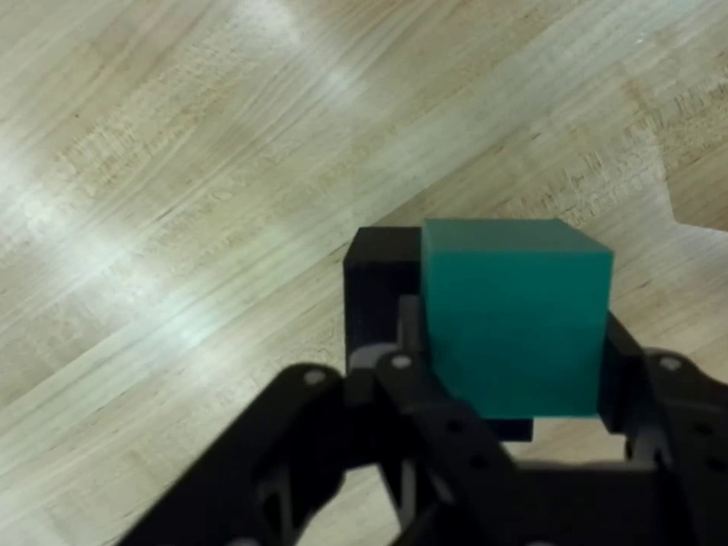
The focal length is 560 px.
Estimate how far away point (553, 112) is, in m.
0.235
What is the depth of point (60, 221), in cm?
25.6
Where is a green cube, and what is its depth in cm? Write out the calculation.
Position in the image: (514, 273)
Opposite edges: (425, 318), (606, 319)
Apparent size = √((606 − 425)² + (319 − 318)²) = 181 px
Real size ≈ 4.6 cm
Depth = focal length × real size ÷ apparent size = 560 × 4.6 ÷ 181 = 14.2 cm
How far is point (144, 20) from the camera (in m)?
0.232
